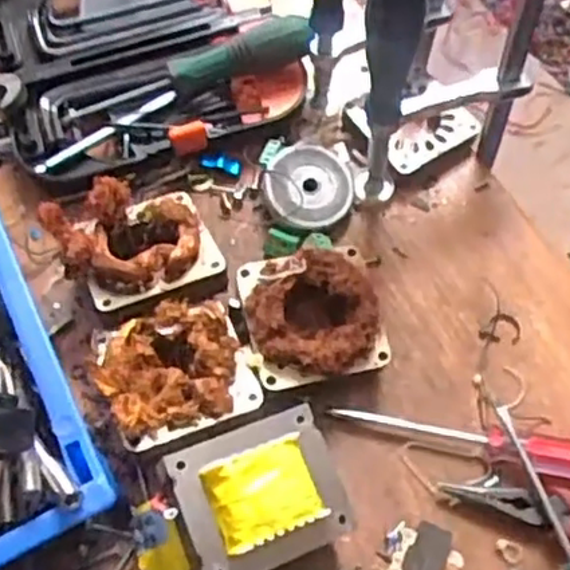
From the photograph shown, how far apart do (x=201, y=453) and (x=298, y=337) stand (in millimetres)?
91

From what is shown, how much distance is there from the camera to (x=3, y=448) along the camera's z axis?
380mm

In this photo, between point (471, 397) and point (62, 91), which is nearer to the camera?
point (471, 397)

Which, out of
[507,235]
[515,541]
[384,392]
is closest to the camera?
[515,541]

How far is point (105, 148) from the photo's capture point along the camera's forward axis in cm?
58.7

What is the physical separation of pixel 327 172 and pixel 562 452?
23.5cm

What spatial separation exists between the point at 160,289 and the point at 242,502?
14.3 cm

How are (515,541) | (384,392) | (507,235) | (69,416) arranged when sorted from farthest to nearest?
1. (507,235)
2. (384,392)
3. (515,541)
4. (69,416)

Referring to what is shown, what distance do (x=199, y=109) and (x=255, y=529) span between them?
0.319 meters

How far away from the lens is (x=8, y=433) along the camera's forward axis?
38.3cm

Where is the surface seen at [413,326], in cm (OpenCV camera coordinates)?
(8.4, 2.7, 52.3)

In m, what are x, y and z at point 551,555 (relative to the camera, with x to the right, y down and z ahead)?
(0.150, 0.152, 0.454)

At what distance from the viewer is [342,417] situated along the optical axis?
0.493 m

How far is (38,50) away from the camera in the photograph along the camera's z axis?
0.604m

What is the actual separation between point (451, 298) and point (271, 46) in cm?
21.7

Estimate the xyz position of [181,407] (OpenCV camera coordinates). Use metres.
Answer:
(-0.058, 0.068, 0.448)

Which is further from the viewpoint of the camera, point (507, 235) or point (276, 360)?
point (507, 235)

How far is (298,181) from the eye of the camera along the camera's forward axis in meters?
0.547

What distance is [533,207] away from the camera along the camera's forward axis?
4.400ft

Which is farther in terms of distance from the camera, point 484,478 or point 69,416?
point 484,478

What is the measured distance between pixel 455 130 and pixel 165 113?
0.215m

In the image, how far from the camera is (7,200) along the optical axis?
22.61 inches

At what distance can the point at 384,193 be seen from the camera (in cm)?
55.6
